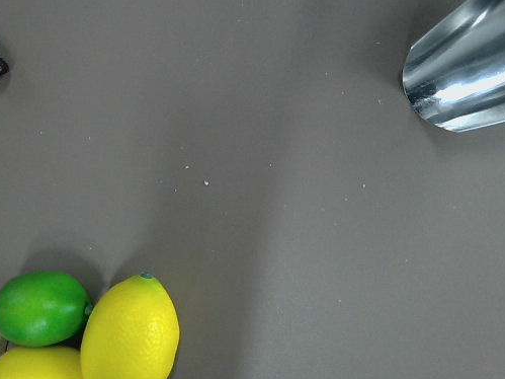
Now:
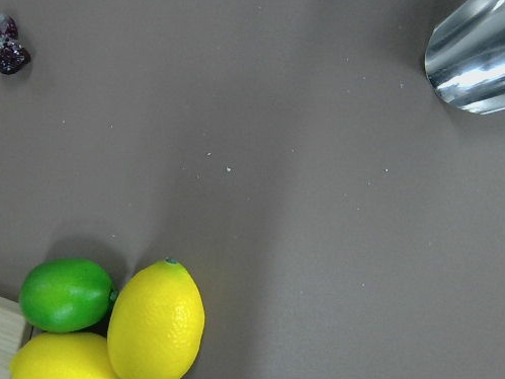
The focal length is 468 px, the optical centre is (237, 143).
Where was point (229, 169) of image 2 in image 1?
[207, 183]
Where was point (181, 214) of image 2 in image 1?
[158, 227]
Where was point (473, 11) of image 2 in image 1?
[453, 26]
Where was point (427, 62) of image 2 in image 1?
[405, 78]
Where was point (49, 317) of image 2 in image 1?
[22, 332]
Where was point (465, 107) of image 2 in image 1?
[442, 125]
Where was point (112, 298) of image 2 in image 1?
[87, 312]
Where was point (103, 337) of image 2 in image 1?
[77, 352]
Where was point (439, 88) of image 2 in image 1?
[417, 105]
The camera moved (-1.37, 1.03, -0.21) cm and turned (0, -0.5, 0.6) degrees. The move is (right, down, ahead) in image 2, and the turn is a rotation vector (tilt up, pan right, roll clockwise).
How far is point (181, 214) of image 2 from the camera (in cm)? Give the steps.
In image 1: (158, 227)
Lens distortion: small
Without the rotation = (158, 227) rotated by (0, 0.5, -0.6) degrees = (163, 228)
Disparity in x = 163 - 181 = -18 px
Pixels from centre = 163 - 237 = -74 px
Depth = (focal length · move right - pixels from centre · move ahead) / disparity = (468 · (-1.37) - (-74) · (-0.21)) / (-18) = (-641.16 - 15.54) / (-18) = -656.7 / (-18) = 36.5 cm
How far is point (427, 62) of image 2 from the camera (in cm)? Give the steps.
In image 1: (405, 78)
Lens distortion: small
Without the rotation = (405, 78) rotated by (0, 0.5, -0.6) degrees = (409, 76)
Disparity in x = 409 - 427 = -18 px
Pixels from centre = 409 - 237 = 172 px
Depth = (focal length · move right - pixels from centre · move ahead) / disparity = (468 · (-1.37) - 172 · (-0.21)) / (-18) = (-641.16 - (-36.12)) / (-18) = -605.04 / (-18) = 33.6 cm
